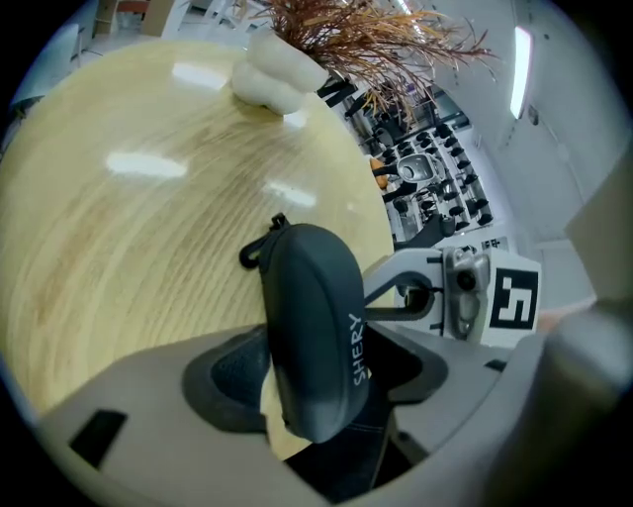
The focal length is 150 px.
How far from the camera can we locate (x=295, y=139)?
6.44 inches

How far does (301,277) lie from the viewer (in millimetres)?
95

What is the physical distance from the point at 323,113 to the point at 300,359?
395mm

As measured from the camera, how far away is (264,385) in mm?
86

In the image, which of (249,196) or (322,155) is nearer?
(249,196)

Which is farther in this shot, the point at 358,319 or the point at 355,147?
the point at 355,147

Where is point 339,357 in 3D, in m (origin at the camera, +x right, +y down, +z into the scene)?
(0.015, 0.069, 0.084)

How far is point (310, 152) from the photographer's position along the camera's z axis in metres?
0.179

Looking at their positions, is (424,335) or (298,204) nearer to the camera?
(424,335)

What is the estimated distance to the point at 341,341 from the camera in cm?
8.7

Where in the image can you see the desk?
(128, 227)

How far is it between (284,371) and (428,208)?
2.939 metres

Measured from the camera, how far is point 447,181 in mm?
1822

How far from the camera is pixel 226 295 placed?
87mm

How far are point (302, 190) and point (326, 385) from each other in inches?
6.89

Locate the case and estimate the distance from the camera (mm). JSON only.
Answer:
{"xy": [312, 328], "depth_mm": 89}

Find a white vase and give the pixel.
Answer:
(272, 80)

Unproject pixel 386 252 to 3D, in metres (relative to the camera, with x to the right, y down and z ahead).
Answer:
(0.146, 0.001, 0.298)

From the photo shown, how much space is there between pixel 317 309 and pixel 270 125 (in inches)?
7.81

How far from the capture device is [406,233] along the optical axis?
254.1 centimetres
